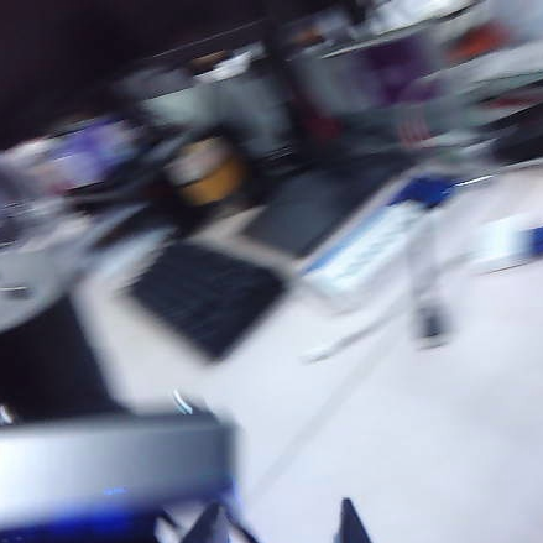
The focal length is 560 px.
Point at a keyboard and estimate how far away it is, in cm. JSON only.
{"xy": [209, 293], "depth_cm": 73.4}
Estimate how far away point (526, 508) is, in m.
0.35
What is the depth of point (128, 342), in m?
0.84
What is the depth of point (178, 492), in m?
0.14
